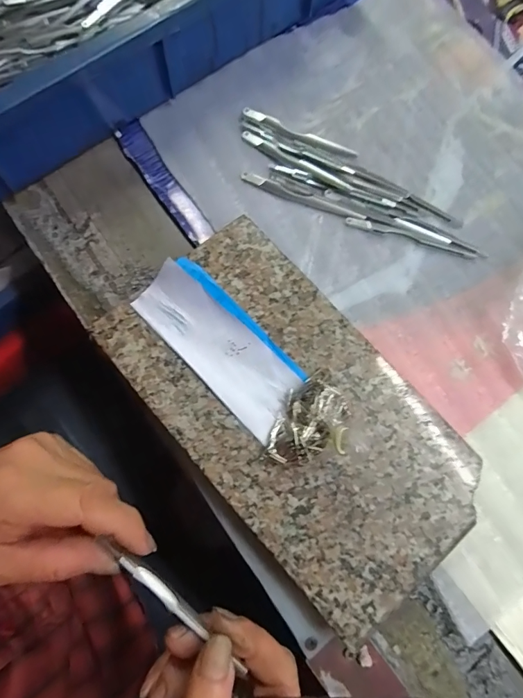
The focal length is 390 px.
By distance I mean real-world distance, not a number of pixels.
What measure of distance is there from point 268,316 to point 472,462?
15.4cm

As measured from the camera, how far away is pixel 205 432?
0.776 ft

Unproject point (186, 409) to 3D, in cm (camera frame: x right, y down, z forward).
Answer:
(-4.6, 3.7, 24.0)

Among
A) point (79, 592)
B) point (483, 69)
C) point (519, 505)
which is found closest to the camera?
point (519, 505)

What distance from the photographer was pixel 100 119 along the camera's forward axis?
11.81 inches

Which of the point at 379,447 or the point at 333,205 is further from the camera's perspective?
the point at 333,205

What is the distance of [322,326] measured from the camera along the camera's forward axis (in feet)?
0.841

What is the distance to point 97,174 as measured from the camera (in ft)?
1.040

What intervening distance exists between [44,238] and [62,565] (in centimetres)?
23.1

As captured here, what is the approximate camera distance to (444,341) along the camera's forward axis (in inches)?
11.25

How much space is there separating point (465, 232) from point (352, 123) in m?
0.133

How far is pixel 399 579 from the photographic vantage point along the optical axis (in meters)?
0.219

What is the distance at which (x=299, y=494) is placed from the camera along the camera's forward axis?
229mm

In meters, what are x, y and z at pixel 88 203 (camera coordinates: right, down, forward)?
(-0.137, -0.115, 0.309)

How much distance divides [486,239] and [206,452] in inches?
10.52

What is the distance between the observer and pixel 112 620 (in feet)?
0.973

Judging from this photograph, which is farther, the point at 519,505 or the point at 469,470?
the point at 519,505

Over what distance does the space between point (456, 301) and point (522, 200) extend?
0.360 ft

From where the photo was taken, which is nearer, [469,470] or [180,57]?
[469,470]

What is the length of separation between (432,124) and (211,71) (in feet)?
0.647

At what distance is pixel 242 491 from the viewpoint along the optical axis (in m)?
0.228

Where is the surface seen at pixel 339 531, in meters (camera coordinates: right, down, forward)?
(0.045, 0.105, 0.225)

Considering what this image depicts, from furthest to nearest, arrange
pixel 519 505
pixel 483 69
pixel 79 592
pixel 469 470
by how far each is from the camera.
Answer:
1. pixel 483 69
2. pixel 79 592
3. pixel 519 505
4. pixel 469 470
